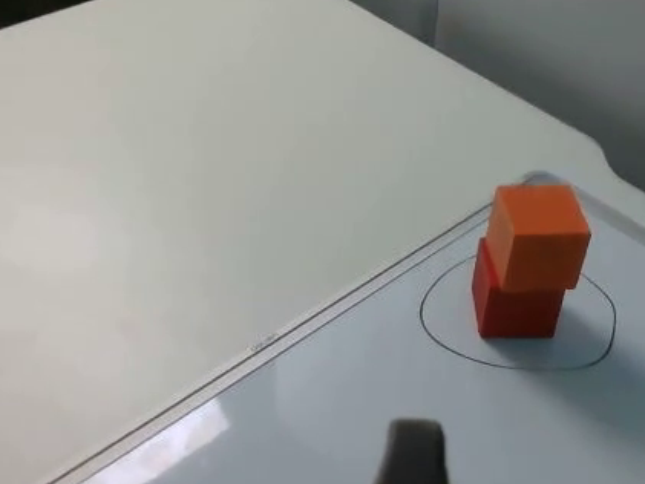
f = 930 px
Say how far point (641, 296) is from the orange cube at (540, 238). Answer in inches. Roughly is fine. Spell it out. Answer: six inches
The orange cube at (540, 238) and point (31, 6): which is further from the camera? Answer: point (31, 6)
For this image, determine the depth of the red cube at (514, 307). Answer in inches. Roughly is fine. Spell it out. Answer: twenty-four inches
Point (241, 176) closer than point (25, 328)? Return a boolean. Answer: false
